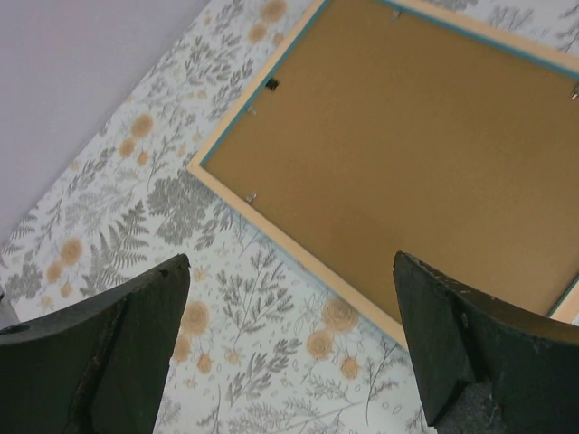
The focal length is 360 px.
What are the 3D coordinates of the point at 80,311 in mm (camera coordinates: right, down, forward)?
(-54, 23, 87)

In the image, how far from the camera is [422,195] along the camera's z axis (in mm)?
376

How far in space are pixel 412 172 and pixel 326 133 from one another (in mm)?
113

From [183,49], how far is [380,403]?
1.819 feet

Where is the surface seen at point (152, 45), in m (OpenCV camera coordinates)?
(-0.222, -0.269, 0.548)

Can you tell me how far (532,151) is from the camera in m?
0.353

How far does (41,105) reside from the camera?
490 mm

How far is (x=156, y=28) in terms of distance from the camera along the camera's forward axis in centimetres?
53.6

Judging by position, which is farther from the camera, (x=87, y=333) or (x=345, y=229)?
(x=345, y=229)

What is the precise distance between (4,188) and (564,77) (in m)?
0.739

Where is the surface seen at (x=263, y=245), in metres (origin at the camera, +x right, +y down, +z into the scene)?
(-0.038, 0.033, 0.430)

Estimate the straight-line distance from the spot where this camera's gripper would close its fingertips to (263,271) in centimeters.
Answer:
27.9

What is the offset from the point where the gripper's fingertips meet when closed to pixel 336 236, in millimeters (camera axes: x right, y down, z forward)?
(49, 1, 246)

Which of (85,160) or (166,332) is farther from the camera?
(85,160)

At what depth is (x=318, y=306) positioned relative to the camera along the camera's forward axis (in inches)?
15.46

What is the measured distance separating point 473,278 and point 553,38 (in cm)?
27.9

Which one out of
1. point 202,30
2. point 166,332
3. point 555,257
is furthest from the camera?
point 202,30

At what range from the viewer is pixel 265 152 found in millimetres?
448

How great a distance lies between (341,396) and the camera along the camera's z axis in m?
0.364

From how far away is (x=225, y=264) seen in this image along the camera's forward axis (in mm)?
440

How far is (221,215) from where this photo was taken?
0.458 meters

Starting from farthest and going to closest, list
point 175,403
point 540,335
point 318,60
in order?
point 318,60, point 175,403, point 540,335

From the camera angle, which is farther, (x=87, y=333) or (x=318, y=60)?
(x=318, y=60)

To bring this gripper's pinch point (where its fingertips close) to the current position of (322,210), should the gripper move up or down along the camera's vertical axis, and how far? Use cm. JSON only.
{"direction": "up", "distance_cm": 2.9}

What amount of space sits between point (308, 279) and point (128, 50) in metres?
0.435

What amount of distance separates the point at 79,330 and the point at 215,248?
379 millimetres

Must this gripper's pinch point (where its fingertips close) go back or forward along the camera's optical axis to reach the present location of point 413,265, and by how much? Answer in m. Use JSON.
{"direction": "back", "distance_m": 0.023}
